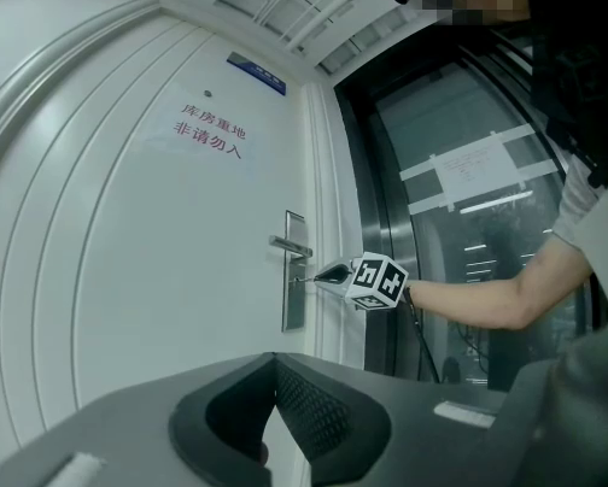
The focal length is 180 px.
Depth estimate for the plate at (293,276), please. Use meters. 0.47 meters from the camera.
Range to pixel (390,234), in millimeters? The camera is 787 millimeters from pixel (390,234).
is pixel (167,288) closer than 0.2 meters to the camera No
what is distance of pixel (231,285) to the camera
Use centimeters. It's about 35 centimeters away.
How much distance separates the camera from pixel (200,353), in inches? 11 inches, roughly.
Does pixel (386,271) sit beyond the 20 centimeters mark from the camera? Yes
